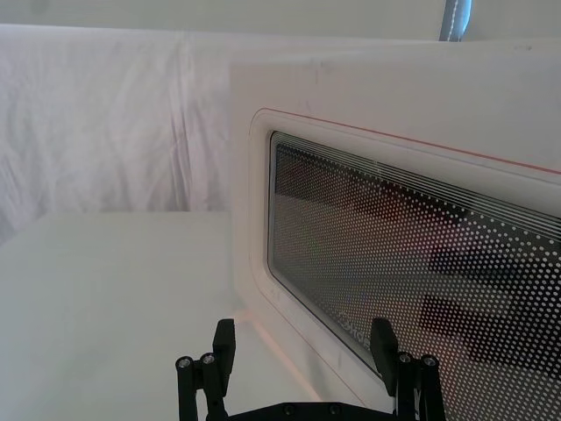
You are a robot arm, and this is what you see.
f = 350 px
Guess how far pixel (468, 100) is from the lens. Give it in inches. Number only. 5
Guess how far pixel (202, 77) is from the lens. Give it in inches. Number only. 24
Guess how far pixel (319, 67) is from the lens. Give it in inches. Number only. 8
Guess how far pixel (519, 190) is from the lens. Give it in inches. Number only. 5
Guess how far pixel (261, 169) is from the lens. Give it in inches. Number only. 11
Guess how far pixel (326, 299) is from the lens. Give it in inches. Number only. 10
